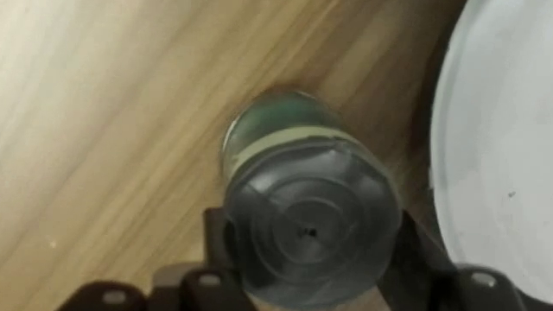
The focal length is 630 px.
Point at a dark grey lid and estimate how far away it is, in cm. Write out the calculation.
Location: (313, 246)
Endpoints: (297, 141), (333, 304)
Apparent size = sqrt((333 - 297)^2 + (304 - 141)^2) = 167 px
Real size: about 4.2 cm
Distance from the camera = focal length * real size / apparent size = 630 * 4.2 / 167 = 15.8 cm
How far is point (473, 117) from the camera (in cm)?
19.7
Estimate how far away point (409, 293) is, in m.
0.146
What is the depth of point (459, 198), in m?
0.206
